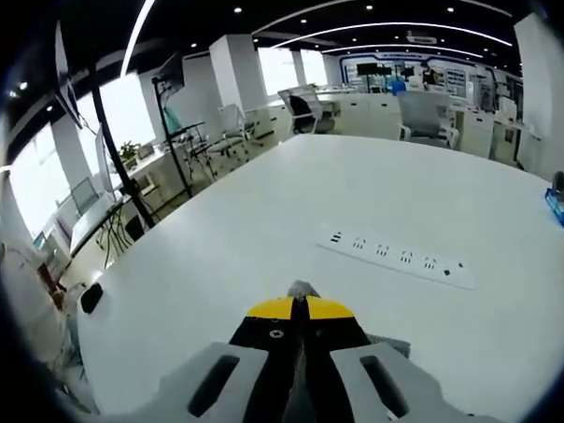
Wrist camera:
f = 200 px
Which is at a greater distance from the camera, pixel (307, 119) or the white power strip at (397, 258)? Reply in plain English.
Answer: pixel (307, 119)
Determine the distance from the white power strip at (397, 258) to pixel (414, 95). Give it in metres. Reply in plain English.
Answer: Straight line: 2.07 meters.
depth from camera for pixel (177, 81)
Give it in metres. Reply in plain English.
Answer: Roughly 1.17 meters.
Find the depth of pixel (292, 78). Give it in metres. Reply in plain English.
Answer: About 4.92 meters.
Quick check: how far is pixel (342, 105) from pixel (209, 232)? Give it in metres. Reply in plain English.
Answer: They're about 2.50 meters apart.
